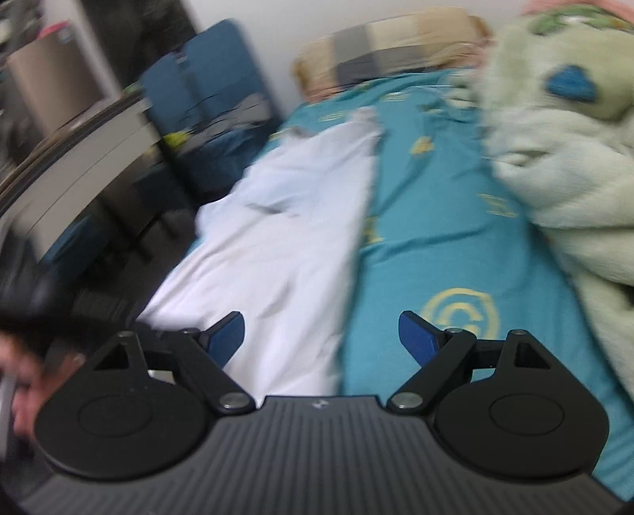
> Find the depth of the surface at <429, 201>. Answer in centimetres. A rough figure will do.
Depth: 38 centimetres.
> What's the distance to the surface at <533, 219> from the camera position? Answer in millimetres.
It's roughly 220 millimetres from the lens.
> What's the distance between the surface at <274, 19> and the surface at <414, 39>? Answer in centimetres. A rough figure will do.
Around 67 centimetres.
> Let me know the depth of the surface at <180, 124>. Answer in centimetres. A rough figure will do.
About 134 centimetres.
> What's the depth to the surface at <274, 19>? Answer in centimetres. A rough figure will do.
I'd say 104 centimetres.
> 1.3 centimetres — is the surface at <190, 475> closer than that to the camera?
nope
